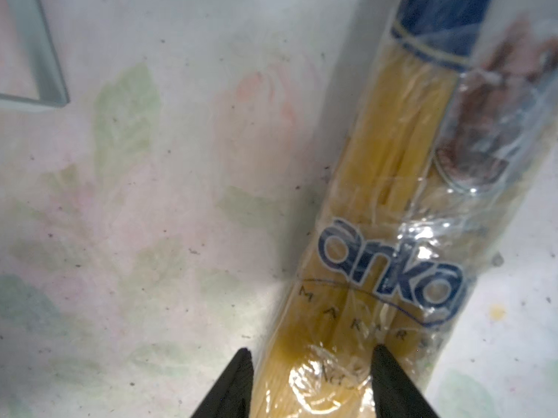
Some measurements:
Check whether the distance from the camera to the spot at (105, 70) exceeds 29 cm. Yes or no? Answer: no
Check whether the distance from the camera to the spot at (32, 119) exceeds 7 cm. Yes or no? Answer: yes
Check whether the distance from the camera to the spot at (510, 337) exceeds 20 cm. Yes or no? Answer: no
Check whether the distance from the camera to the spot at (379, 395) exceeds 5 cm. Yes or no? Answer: yes
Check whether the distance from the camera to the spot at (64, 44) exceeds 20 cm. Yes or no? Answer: no
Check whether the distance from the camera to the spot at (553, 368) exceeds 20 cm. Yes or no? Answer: no
